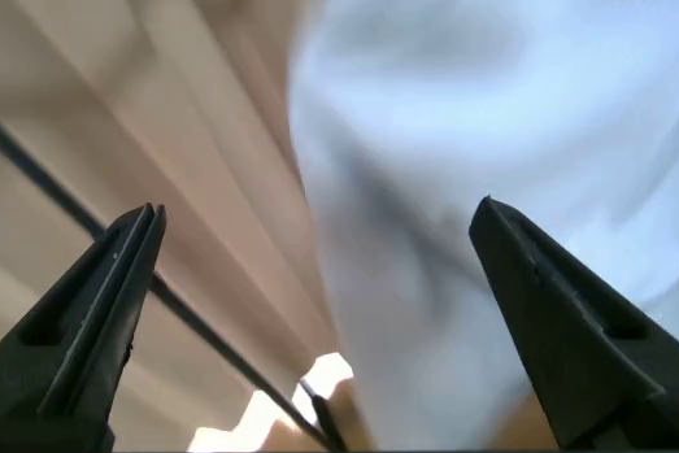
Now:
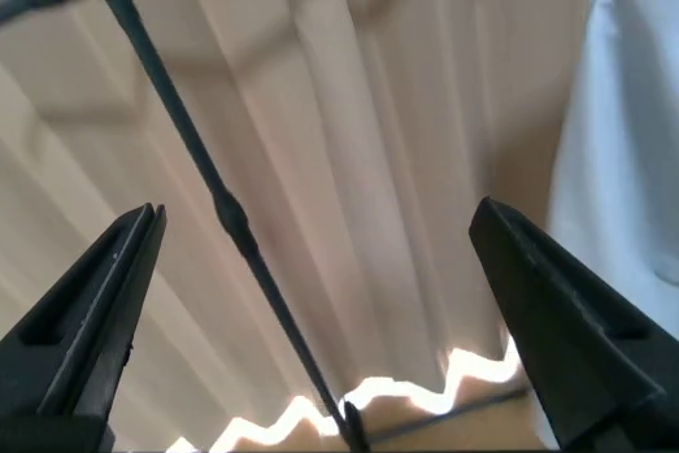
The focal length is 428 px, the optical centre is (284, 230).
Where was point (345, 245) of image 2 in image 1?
[263, 241]
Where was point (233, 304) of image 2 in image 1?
[163, 324]
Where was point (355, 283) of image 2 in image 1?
[282, 275]
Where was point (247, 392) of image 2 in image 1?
[201, 405]
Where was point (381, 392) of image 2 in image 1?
[334, 369]
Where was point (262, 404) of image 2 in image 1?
[221, 411]
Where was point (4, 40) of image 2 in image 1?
out of view
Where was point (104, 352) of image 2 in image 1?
on the gripper
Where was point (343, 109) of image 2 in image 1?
[219, 111]
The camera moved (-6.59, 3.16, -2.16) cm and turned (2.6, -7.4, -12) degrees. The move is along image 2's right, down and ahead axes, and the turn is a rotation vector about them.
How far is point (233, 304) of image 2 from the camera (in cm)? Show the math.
Match in image 1: (163, 324)
Lens distortion: small
Corrected for the turn = (163, 324) rotated by (-2.6, 7.4, 12) degrees = (201, 320)
Shift in x = 201 - 233 = -32 px
Pixels from centre = 201 - 284 = -83 px
Depth = (focal length · move right - pixels from centre · move ahead) / shift = (428 · (-6.59) - (-83) · (-2.16)) / (-32) = (-2820.52 - 179.28) / (-32) = -2999.8 / (-32) = 93.7 cm
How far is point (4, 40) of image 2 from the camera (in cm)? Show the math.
Match in image 1: out of view, so can't triangulate
Estimated depth ≈ 54.1 cm
